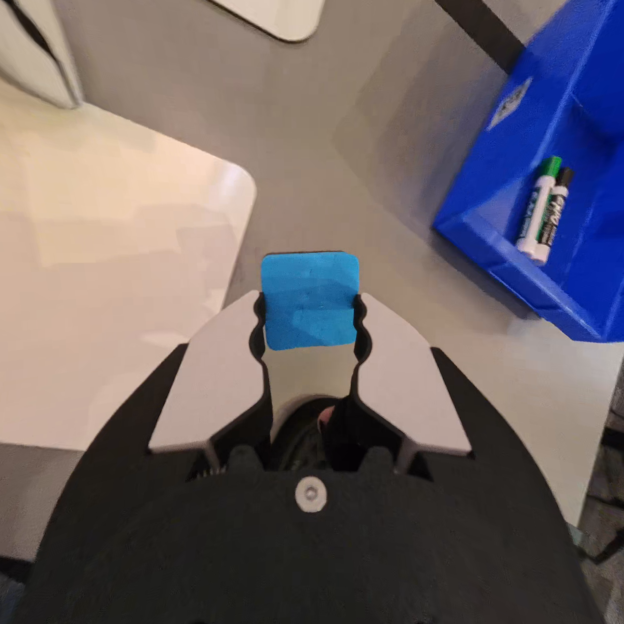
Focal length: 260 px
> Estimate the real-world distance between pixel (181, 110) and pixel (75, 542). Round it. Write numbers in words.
Twenty-five centimetres.
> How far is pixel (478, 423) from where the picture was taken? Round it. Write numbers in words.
Seven centimetres.
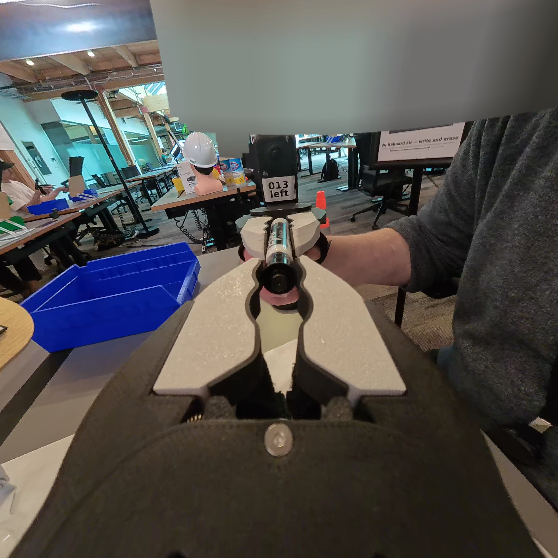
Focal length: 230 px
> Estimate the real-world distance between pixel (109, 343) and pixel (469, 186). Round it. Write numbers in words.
Sixty-three centimetres.
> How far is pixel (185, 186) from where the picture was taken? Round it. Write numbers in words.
One hundred eighty-six centimetres.
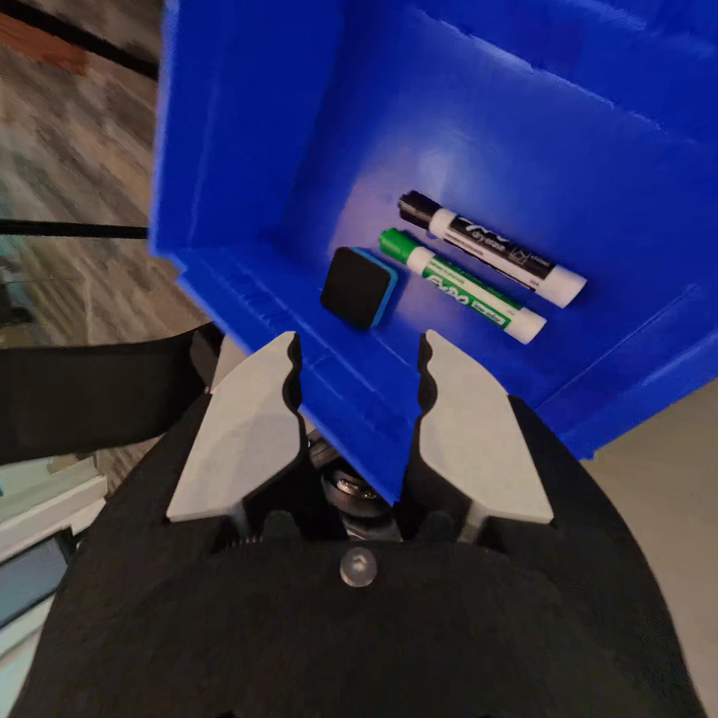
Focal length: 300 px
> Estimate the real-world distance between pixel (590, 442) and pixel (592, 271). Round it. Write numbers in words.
Nine centimetres.
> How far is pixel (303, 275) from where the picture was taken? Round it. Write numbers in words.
Twenty-eight centimetres.
